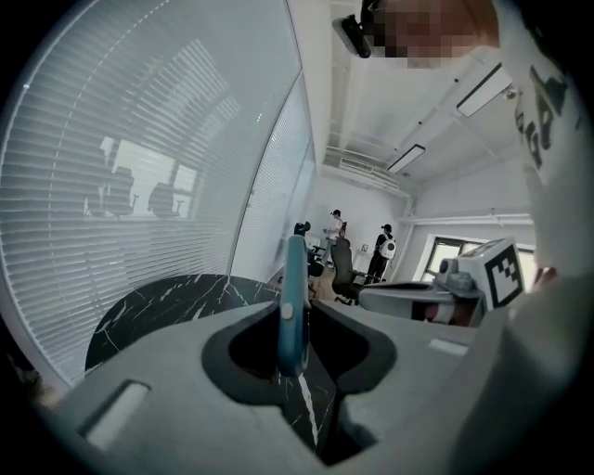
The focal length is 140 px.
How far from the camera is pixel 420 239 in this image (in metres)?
3.028

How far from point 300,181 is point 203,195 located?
173.2 centimetres

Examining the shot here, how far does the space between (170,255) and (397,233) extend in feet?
16.348

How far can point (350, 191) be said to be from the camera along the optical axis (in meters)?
3.924

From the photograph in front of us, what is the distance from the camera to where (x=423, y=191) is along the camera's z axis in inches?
120.25

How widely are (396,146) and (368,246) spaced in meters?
2.810

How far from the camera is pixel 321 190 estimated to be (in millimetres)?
4032

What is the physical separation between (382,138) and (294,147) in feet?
7.704

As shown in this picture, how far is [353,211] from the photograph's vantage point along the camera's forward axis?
13.043ft

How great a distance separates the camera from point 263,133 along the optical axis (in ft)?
2.509

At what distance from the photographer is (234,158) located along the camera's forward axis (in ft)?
2.098

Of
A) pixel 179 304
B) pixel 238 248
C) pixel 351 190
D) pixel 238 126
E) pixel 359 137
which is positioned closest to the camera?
pixel 179 304

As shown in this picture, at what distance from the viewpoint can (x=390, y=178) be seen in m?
3.257

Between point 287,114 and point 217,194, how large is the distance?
2.884ft

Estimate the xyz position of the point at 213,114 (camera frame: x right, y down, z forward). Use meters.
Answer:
(-0.328, -0.488, 0.411)

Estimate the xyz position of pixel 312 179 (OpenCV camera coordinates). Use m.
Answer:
(0.376, -1.264, 3.016)

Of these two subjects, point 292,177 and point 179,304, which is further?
point 292,177

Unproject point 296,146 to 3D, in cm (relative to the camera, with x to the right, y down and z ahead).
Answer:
(1.0, -97.6, 137.6)

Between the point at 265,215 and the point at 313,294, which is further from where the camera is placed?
the point at 313,294

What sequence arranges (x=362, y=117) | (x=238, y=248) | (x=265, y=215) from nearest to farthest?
(x=238, y=248), (x=265, y=215), (x=362, y=117)

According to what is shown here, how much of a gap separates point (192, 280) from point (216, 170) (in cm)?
50.5

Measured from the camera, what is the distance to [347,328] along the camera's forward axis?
2.57 inches

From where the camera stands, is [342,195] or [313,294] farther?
[342,195]
